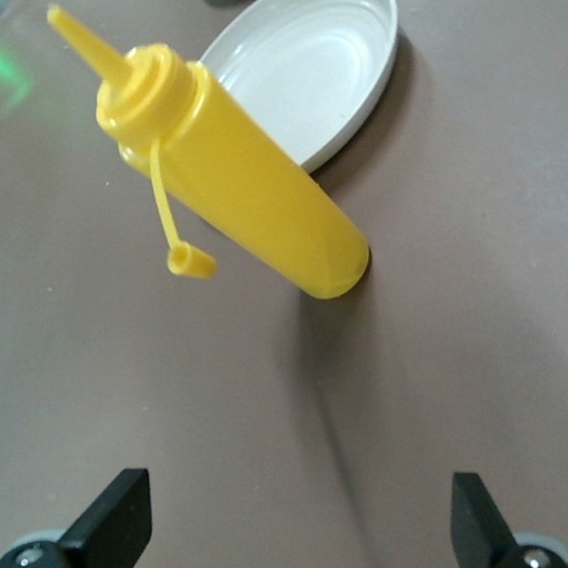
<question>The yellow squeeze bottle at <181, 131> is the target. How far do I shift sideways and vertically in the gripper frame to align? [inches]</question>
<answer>Left 1.7 inches, up 4.5 inches.</answer>
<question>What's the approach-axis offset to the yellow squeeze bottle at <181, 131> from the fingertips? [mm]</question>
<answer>Approximately 28 millimeters.</answer>
